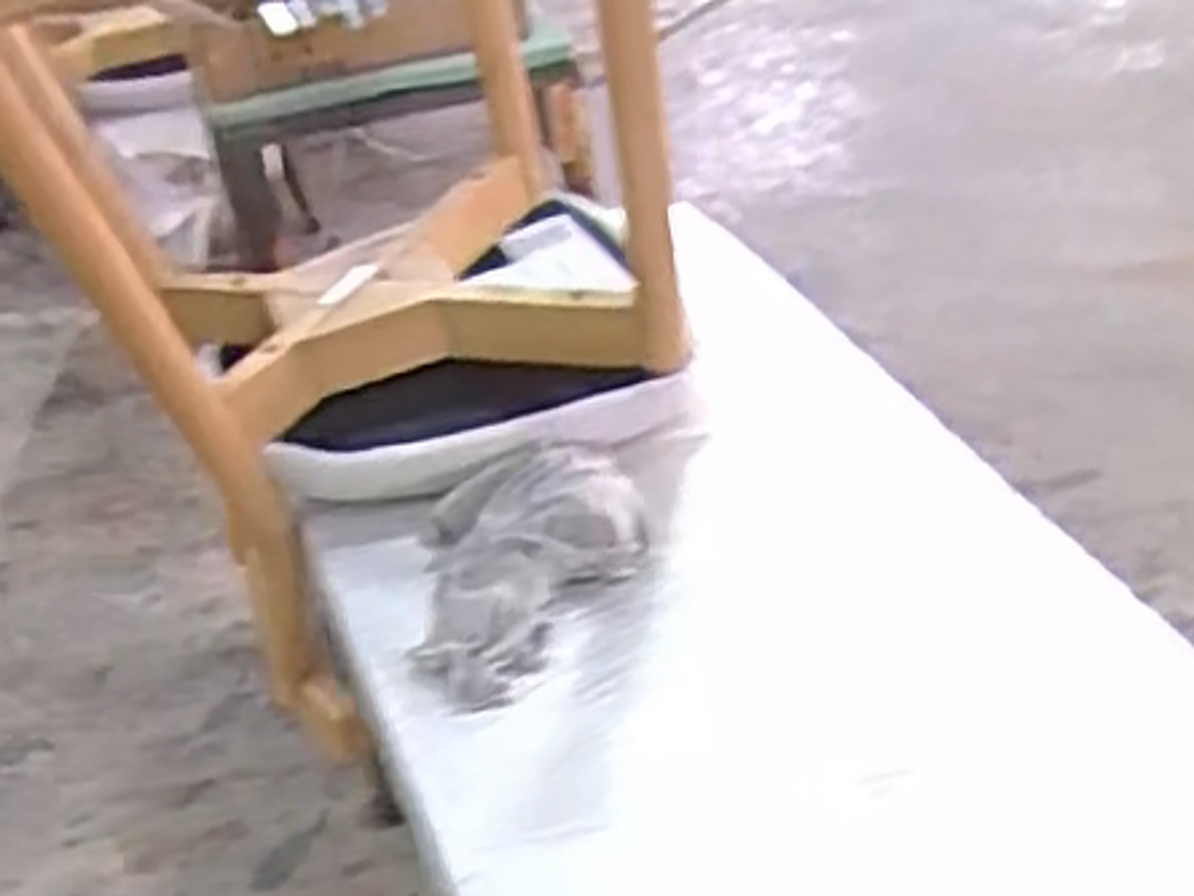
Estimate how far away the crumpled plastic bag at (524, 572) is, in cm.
114.6
